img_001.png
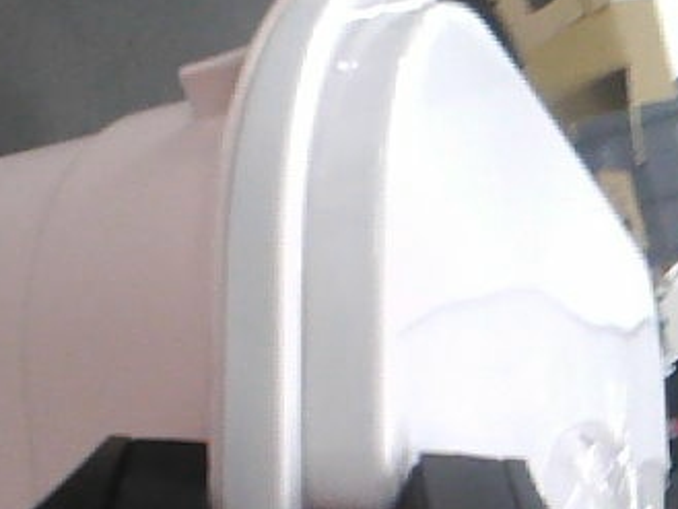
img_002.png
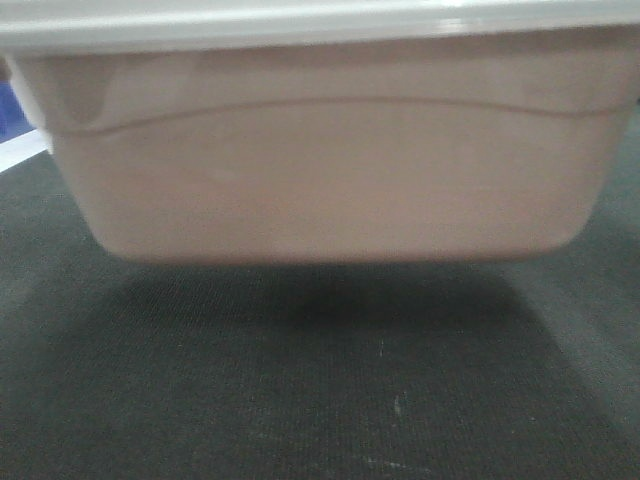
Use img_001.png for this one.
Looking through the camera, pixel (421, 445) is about 13 cm away.
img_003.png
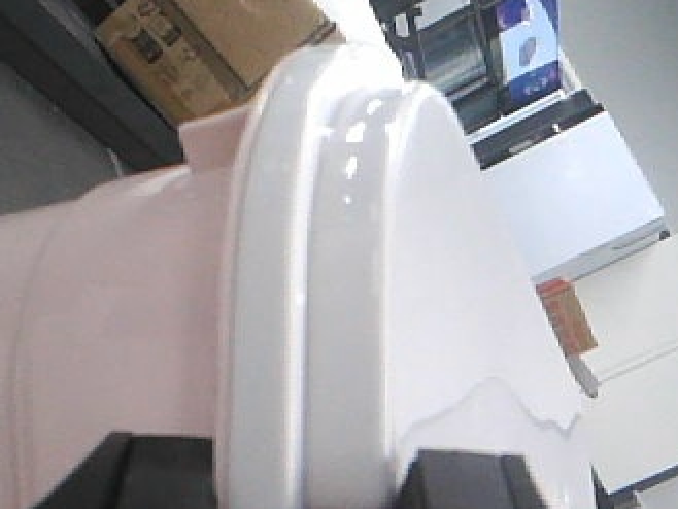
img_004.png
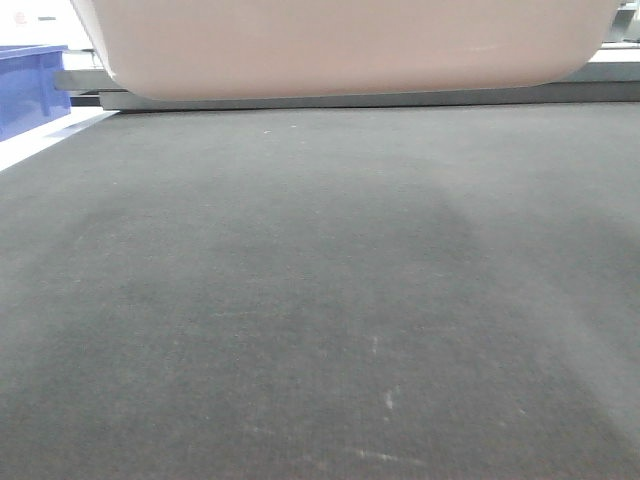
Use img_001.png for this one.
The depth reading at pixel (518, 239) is 19 cm.
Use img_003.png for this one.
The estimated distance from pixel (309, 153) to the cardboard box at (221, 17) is 117 cm.
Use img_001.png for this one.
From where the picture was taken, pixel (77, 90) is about 50 cm away.
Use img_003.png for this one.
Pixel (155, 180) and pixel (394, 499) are 10 cm apart.
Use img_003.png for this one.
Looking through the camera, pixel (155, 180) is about 19 cm away.
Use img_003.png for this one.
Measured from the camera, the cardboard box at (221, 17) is 126 cm away.
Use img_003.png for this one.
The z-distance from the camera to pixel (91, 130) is 116 cm.
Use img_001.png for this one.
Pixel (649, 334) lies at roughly 29 cm from the camera.
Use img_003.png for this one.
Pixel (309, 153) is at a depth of 13 cm.
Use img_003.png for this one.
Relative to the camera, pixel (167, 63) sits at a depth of 123 cm.
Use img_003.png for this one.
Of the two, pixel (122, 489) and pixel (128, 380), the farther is pixel (128, 380).
